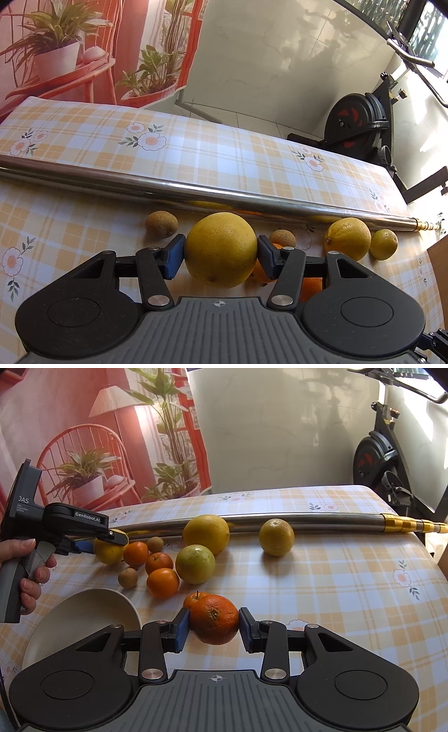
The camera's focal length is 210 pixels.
(1) The yellow-and-white plaid floral cloth near (195,156) closer than 100 mm to the lens?
A) Yes B) No
Solution: B)
(2) How far does the spot at (80,41) lie from the point of view of this shot?
A) 1127 mm B) 636 mm C) 358 mm D) 202 mm
Solution: C)
(3) From this vantage point, how far off is the large round yellow citrus near (220,248)?
A) 125 mm B) 436 mm C) 234 mm
Solution: A)
(4) When you look at this photo, can you tell me which of the two, the spot at (259,127) or the spot at (113,148), is positioned farther away from the camera that took it?
A) the spot at (259,127) B) the spot at (113,148)
Solution: A)
(5) Which is nearer to us in this shot, the spot at (146,91) or the spot at (368,190)?
A) the spot at (368,190) B) the spot at (146,91)
Solution: A)
(6) Is it the spot at (248,90) or the spot at (209,252) that's closer to the camera?
A) the spot at (248,90) B) the spot at (209,252)
Solution: B)
